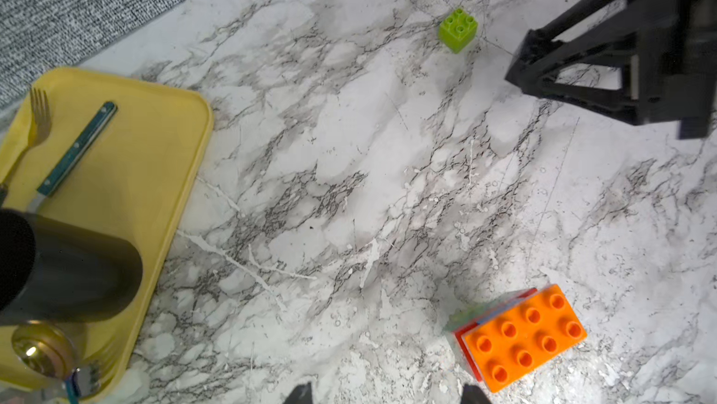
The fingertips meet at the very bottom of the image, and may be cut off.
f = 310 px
Operator: Give me the range from the camera to the loose lime lego brick @ 459,30. In cm, please. Reply in plain English.
Robot: Maybe 33.9 cm.
Operator: Before approaching the loose lime lego brick @ 459,30, how far must I move horizontally and vertically to be lined up (cm)? Reply in plain English.
Robot: 8.5 cm to the right and 10.9 cm up.
Operator: How big is the sideways gap from the hand to the yellow tray @ 141,141, and which way (cm)? Reply in plain English.
Robot: Maybe 25.4 cm to the left.
Operator: how far ahead along the gripper direction is the yellow tray @ 141,141
In cm, please. Reply in plain English.
Robot: 26.9 cm along the approach axis.
